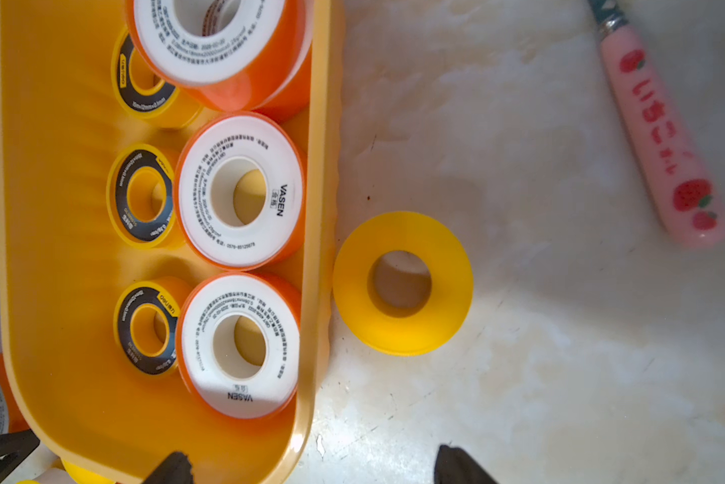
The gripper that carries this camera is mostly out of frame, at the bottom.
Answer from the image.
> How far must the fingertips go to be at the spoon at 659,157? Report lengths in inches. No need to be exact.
I estimate 6 inches.
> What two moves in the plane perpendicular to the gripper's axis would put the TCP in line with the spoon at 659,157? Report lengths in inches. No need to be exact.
You'd move 5 inches right and 3 inches up.
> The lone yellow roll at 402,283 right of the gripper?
yes
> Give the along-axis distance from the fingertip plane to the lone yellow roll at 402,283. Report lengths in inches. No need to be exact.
Around 3 inches forward.
